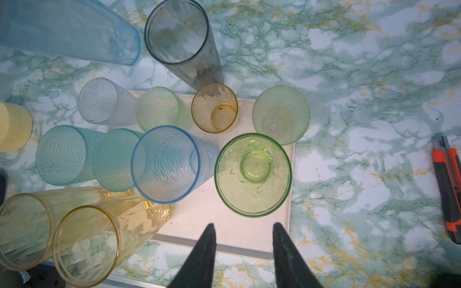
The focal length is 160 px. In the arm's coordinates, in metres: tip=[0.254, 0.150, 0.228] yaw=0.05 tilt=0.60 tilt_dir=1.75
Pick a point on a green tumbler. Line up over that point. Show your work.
Green tumbler: pixel (253, 174)
Spot straight below the gripper: (251, 183)
Offset right in the image ≈ 0.004 m
Offset up in the image ≈ 0.015 m
Image right, in the arm's axes = (cos(yaw), sin(yaw)) = (cos(0.05), sin(0.05)) = (0.999, 0.050)
Image up, in the arm's axes = (-sin(yaw), cos(yaw)) = (-0.050, 0.999)
Move = offset right × image right + offset up × image up = 0.004 × (0.999, 0.050) + 0.015 × (-0.050, 0.999) = (0.003, 0.015) m
New position = tip + move = (0.254, 0.150) + (0.003, 0.015) = (0.257, 0.165) m
Distance to move = √(0.003² + 0.015²) = 0.015 m
Lined up already (within 0.02 m)? 0.015 < 0.02, so yes
